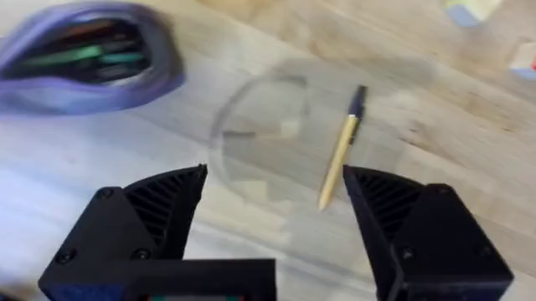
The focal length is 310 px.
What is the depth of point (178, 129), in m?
0.34
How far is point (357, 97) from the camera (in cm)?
33.1
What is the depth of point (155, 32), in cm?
28.9
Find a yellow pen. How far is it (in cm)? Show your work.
Pixel: (341, 149)
Opposite edges: (322, 209), (364, 86)
Apparent size = √((364 − 322)² + (209 − 86)²) = 130 px
True size ≈ 14.8 cm
Depth = focal length × true size / apparent size = 310 × 14.8 / 130 = 35.3 cm
